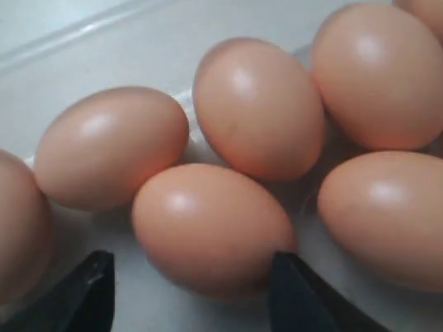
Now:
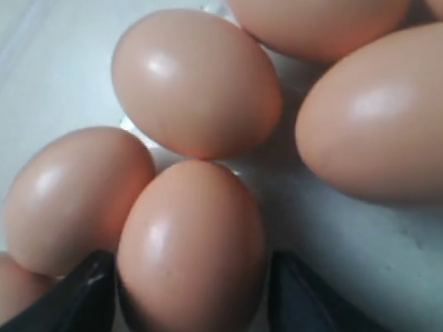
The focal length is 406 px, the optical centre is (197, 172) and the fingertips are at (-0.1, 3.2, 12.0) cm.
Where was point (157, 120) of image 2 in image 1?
[230, 122]
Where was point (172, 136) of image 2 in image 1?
[230, 140]
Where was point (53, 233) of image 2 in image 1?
[81, 169]
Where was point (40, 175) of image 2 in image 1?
[92, 116]
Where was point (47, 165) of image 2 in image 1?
[101, 110]
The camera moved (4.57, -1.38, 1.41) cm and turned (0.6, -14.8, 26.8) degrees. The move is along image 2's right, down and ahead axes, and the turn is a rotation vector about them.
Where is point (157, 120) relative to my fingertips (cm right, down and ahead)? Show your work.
Match in image 1: (230, 122)
Lens distortion: small
Corrected for the turn = (230, 122) rotated by (-0.6, 14.8, -26.8) degrees = (309, 89)
Disparity in x = 309 - 157 = 152 px
Pixels from centre = 309 - 197 = 112 px
Depth = (focal length · move right - pixels from centre · move ahead) / disparity = (406 · 4.57 - 112 · 1.41) / 152 = (1855.42 - 157.92) / 152 = 1697.5 / 152 = 11.2 cm
Right of the camera = (x - centre x) · depth / focal length = (157 - 197) · 11.2 / 406 = -1.1 cm
Down from the camera = (y - centre y) · depth / focal length = (120 - 172) · 11.2 / 406 = -1.4 cm
Offset = (right, down, depth) - fingertips = (-1.1, -1.4, 11.2) - (-0.1, 3.2, 12.0) = (-1.0, -4.6, -0.8) cm
Would the fingertips close on that exact spot? no
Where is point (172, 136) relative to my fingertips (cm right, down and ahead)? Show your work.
Match in image 1: (230, 140)
Lens distortion: small
Corrected for the turn = (230, 140) rotated by (-0.6, 14.8, -26.8) degrees = (318, 106)
Disparity in x = 318 - 172 = 146 px
Pixels from centre = 318 - 197 = 121 px
Depth = (focal length · move right - pixels from centre · move ahead) / disparity = (406 · 4.57 - 121 · 1.41) / 146 = (1855.42 - 170.61) / 146 = 1684.81 / 146 = 11.5 cm
Right of the camera = (x - centre x) · depth / focal length = (172 - 197) · 11.5 / 406 = -0.7 cm
Down from the camera = (y - centre y) · depth / focal length = (136 - 172) · 11.5 / 406 = -1.0 cm
Offset = (right, down, depth) - fingertips = (-0.7, -1.0, 11.5) - (-0.1, 3.2, 12.0) = (-0.6, -4.2, -0.5) cm
Would the fingertips close on that exact spot? no
